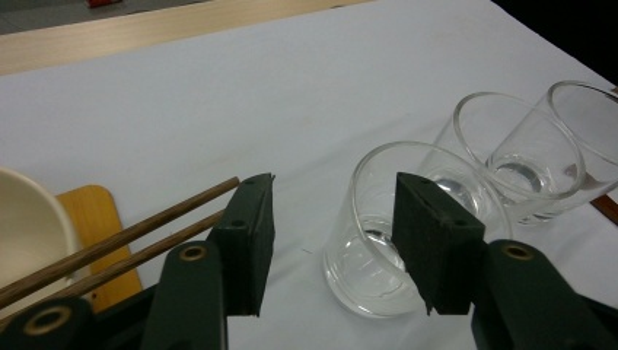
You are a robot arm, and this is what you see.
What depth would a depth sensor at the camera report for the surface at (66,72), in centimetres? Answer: 26.0
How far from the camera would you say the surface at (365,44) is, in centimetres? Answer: 34.6
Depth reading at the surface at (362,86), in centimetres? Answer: 30.6
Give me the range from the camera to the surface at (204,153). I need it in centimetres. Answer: 23.6
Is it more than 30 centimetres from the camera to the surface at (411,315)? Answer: no
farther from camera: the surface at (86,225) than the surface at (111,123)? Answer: no
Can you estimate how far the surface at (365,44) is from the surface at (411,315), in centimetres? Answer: 27.6
